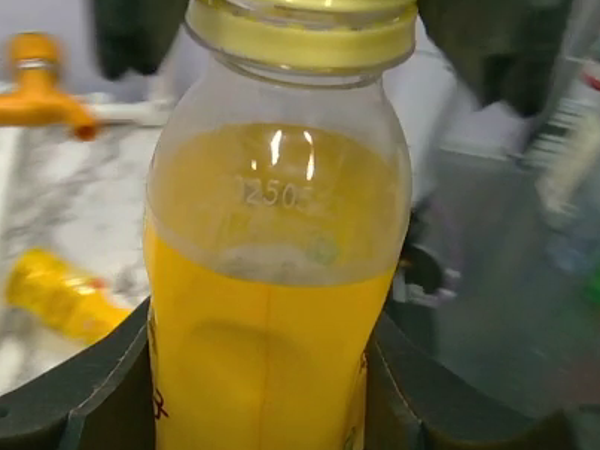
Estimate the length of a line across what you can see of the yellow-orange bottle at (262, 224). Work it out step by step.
Physical size ≈ 4.0 cm
Edge pixels: (147, 215), (402, 236)
Size in the image = sqrt((402 - 147)^2 + (236 - 215)^2) = 256 px
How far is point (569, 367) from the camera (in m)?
0.657
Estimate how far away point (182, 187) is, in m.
0.083
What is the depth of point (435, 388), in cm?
8.4
